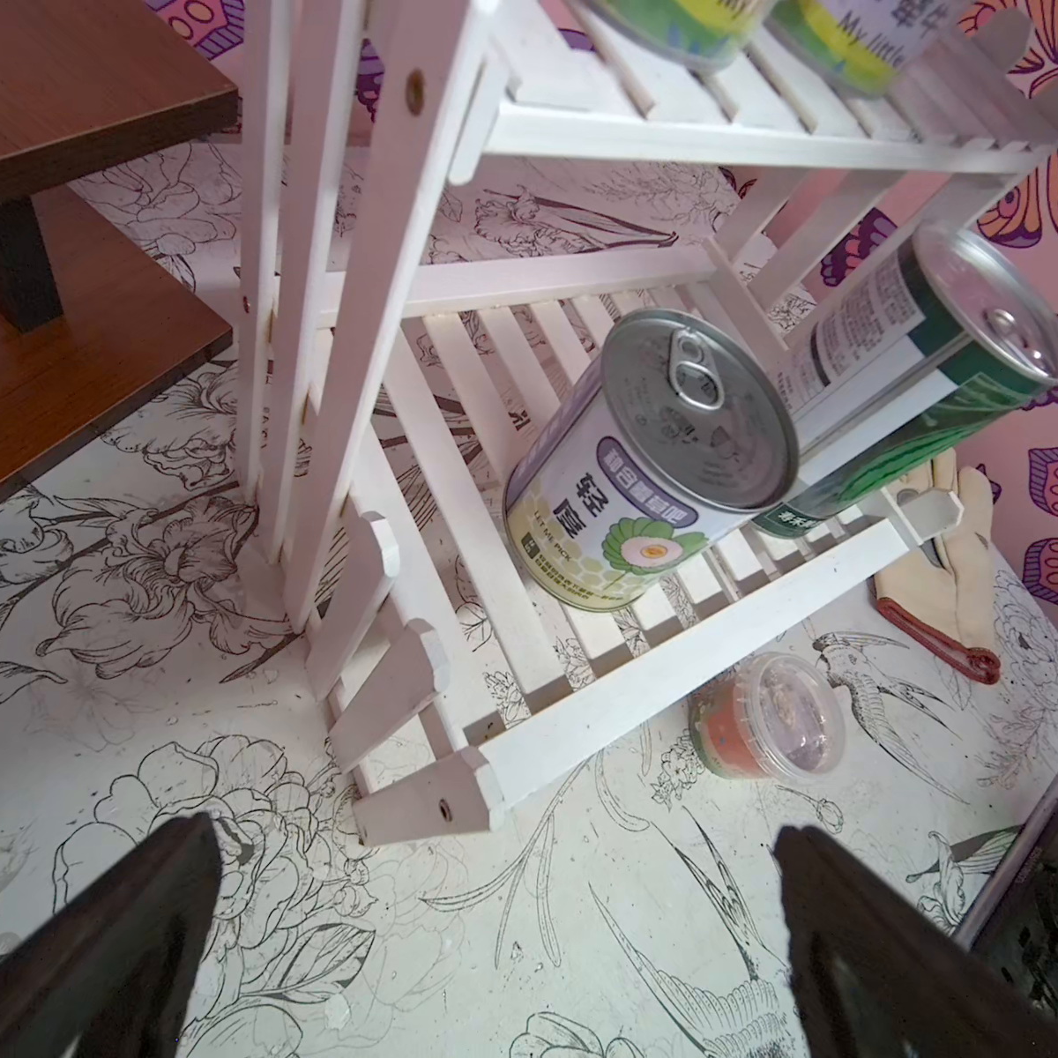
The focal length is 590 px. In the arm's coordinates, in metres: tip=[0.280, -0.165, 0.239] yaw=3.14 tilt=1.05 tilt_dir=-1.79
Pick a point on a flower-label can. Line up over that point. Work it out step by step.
Flower-label can: at (663, 453)
Where the gripper would land: (329, 884)
Error right in the image ≈ 0.057 m
Error up in the image ≈ 0.100 m
Image right, in the arm's axes = (cos(yaw), sin(yaw)) = (cos(3.14), sin(3.14)) = (-1.000, 0.002)
Image up, in the arm's axes = (-sin(yaw), cos(yaw)) = (-0.002, -1.000)
Move = error right × image right + error up × image up = 0.057 × (-1.000, 0.002) + 0.100 × (-0.002, -1.000) = (-0.057, -0.100) m
New position = tip + move = (0.280, -0.165) + (-0.057, -0.100) = (0.223, -0.265) m
Distance to move = √((-0.057)² + (-0.100)²) = 0.115 m
Lined up to begin with (within 0.02 m)? 0.115 ≥ 0.02, so no
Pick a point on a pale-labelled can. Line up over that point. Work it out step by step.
Pale-labelled can: at (934, 346)
Where the gripper would land: (329, 884)
Error right in the image ≈ 0.159 m
Error up in the image ≈ 0.149 m
Image right, in the arm's axes = (cos(yaw), sin(yaw)) = (cos(3.14), sin(3.14)) = (-1.000, 0.002)
Image up, in the arm's axes = (-sin(yaw), cos(yaw)) = (-0.002, -1.000)
Move = error right × image right + error up × image up = 0.159 × (-1.000, 0.002) + 0.149 × (-0.002, -1.000) = (-0.159, -0.149) m
New position = tip + move = (0.280, -0.165) + (-0.159, -0.149) = (0.121, -0.314) m
Distance to move = √((-0.159)² + (-0.149)²) = 0.218 m
Lined up to begin with (within 0.02 m)? 0.218 ≥ 0.02, so no
